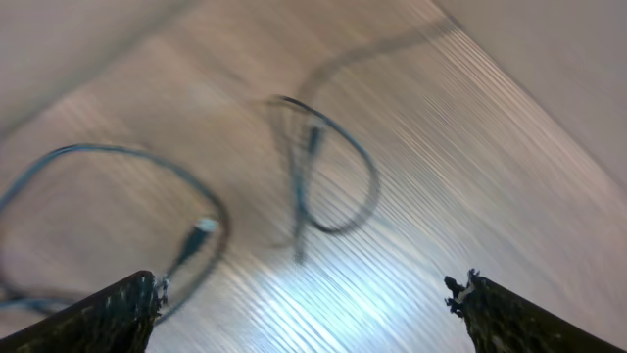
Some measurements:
Q1. Distance of the surface at (58, 294) from the lens (cm)? Reply in plain English.
A1. Somewhere near 27.4 centimetres.

Q2. From this vantage point, how far off is the surface at (400, 88) (cm)? Reply in plain English.
A2. Depth: 37.4 centimetres.

Q3. Straight-line distance, the surface at (248, 264) to the surface at (400, 88) (cm)? Reply in plain English.
A3. Straight line: 25.9 centimetres.

Q4. How far apart are the surface at (98, 334) and the surface at (507, 166) in real space, point to point (cm)? Reply in plain English.
A4. Approximately 42.1 centimetres.

Q5. camera to the surface at (465, 202) distance pls
In cm, please. Reply in plain English.
A5. About 36.1 centimetres from the camera.

Q6. Range to the surface at (98, 334) (cm)? Reply in plain English.
A6. I'd estimate 7.1 centimetres.

Q7. What's the camera's distance to the surface at (507, 166) (cm)? Reply in plain English.
A7. That's 38.1 centimetres.

